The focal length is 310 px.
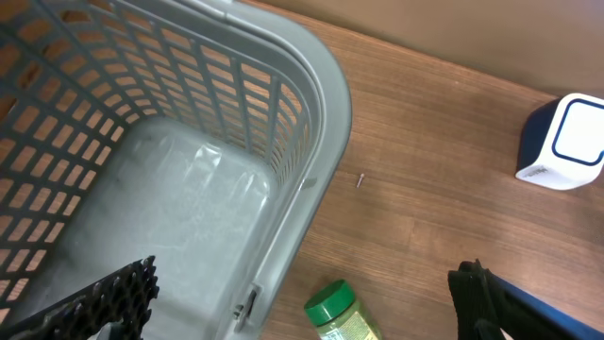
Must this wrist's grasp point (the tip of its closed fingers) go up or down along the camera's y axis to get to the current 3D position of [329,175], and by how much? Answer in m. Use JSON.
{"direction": "up", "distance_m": 0.031}

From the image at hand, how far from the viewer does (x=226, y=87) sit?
29.3cm

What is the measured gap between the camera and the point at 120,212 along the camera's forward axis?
407 mm

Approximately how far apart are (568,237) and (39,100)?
2.323 ft

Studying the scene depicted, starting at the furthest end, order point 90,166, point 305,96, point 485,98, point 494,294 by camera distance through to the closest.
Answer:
point 485,98 > point 90,166 > point 305,96 > point 494,294

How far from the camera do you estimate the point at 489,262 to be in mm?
451

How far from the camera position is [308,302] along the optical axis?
1.326 feet

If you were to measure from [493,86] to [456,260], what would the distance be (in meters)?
0.299

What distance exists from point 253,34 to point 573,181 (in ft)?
1.650

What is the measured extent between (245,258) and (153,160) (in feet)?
0.615

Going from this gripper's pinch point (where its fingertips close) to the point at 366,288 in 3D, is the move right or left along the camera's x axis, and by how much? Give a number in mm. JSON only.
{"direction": "right", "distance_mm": 91}

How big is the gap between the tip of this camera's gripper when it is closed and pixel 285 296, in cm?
35.6

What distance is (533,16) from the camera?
0.405 m

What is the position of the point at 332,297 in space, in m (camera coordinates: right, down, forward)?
(0.036, 0.152, 0.365)

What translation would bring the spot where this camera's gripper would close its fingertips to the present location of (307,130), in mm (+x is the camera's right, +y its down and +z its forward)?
(4, -62, 120)

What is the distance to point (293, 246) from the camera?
165mm

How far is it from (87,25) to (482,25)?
0.493 meters

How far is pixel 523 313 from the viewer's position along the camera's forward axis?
0.066m

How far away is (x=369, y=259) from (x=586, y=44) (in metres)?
0.424

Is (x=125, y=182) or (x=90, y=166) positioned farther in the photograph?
(x=125, y=182)

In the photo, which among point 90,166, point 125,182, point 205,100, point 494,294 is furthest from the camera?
point 125,182

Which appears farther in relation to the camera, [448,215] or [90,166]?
[448,215]

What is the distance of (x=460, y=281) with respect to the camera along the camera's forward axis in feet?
0.299

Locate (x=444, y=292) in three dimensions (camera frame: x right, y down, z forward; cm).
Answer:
(20.3, 17.5, 43.7)

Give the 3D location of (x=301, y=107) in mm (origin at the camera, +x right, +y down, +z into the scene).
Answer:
(-1, -47, 227)

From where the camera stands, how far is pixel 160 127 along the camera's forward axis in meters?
0.432

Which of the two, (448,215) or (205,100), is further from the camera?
(448,215)
